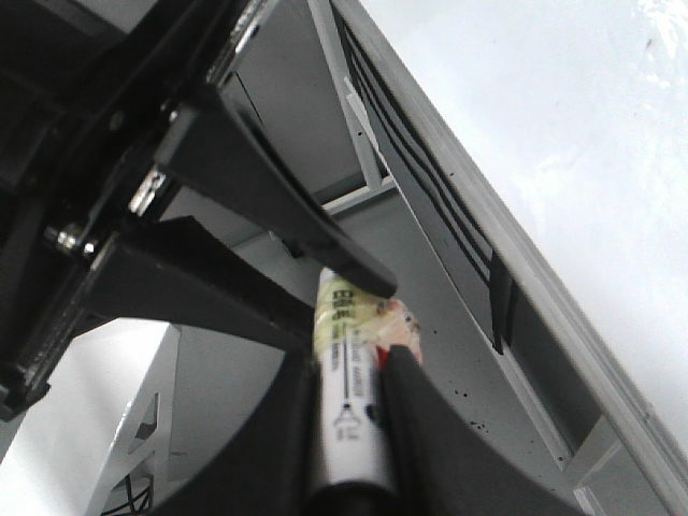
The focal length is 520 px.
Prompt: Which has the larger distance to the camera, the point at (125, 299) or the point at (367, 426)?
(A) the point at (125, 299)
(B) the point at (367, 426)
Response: A

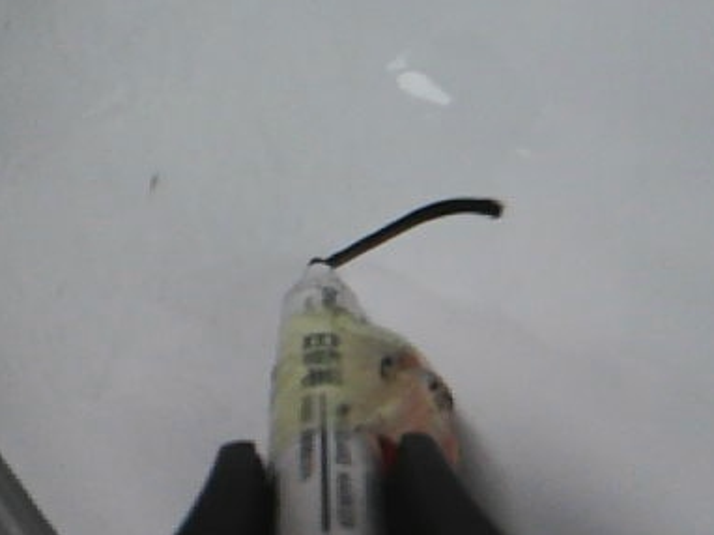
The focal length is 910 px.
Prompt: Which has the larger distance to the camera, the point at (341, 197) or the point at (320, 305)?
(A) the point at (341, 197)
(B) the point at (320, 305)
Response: A

